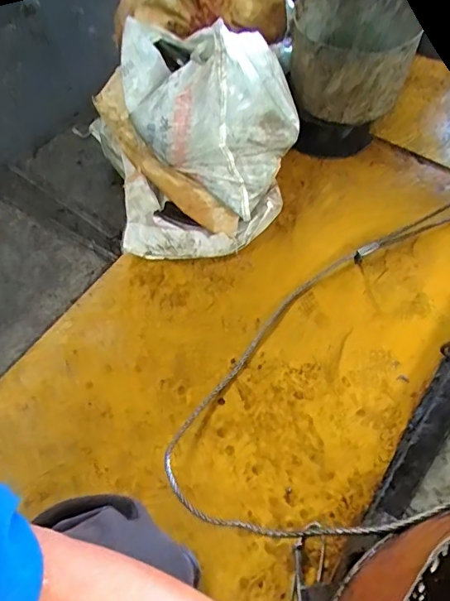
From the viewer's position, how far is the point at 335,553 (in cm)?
75.1

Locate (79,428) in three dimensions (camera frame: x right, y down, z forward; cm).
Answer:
(-26.7, 23.5, 85.4)

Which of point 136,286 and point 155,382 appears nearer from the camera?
point 155,382

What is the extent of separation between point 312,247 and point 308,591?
656mm

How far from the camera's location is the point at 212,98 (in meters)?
0.900

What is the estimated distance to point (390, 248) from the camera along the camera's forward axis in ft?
3.354

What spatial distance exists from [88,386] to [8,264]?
1.131ft

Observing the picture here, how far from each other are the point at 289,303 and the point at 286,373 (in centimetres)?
15.4

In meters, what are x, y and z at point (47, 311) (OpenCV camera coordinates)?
(-0.382, 0.024, 1.000)

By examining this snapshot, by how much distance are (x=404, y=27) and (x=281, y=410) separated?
86.7 centimetres

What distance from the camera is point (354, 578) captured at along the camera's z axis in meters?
0.538

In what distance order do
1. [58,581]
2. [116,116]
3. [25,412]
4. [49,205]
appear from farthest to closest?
[49,205] > [116,116] > [25,412] > [58,581]

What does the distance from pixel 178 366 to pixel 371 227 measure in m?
0.538

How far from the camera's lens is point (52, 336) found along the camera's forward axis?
0.937 m

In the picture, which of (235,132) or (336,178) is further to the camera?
(336,178)

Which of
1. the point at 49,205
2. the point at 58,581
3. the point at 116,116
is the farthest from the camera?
the point at 49,205

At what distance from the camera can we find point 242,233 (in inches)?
41.11

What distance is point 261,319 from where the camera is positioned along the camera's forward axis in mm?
961

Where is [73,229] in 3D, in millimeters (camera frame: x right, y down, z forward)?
(-347, -162, 1061)

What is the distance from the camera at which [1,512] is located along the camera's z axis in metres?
0.219

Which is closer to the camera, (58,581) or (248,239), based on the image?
(58,581)

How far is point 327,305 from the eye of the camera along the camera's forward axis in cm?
97.9

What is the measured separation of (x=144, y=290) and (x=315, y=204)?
447 millimetres
